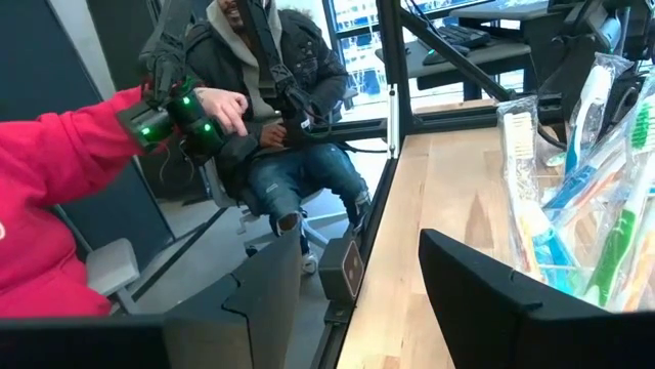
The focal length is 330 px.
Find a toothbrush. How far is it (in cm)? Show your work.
Location: (597, 87)
Edge pixels: (565, 163), (605, 68)
Size in pixels = √((605 − 565)² + (163 − 68)²) = 103 px
Physical size ≈ 8.1 cm
Depth = focal length × physical size / size in pixels = 330 × 8.1 / 103 = 26.0 cm
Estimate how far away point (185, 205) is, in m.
2.649
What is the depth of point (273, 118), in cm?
126.5
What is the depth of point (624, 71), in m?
0.262
